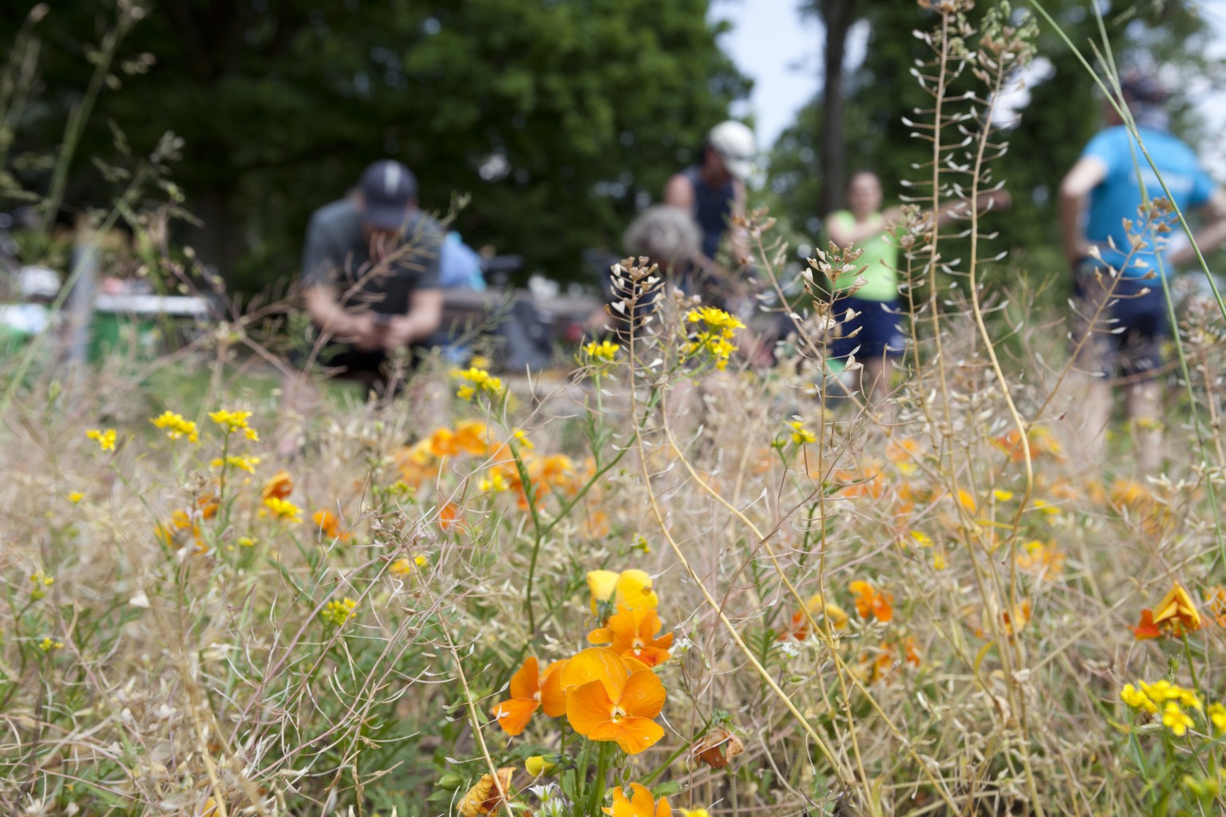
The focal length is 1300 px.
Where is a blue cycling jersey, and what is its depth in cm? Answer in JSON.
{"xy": [1130, 197], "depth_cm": 458.3}
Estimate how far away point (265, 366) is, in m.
3.392
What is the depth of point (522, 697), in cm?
231.7
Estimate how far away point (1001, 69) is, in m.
2.491
